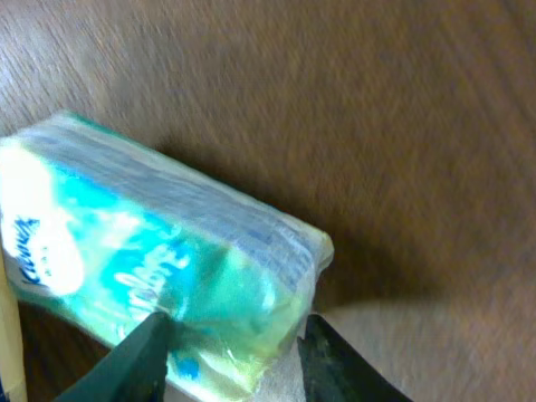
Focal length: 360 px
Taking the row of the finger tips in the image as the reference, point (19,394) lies below it.
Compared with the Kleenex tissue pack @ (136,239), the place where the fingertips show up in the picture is lower.
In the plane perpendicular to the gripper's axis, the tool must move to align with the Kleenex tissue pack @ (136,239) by 2.2 centimetres to the left and 2.8 centimetres up.
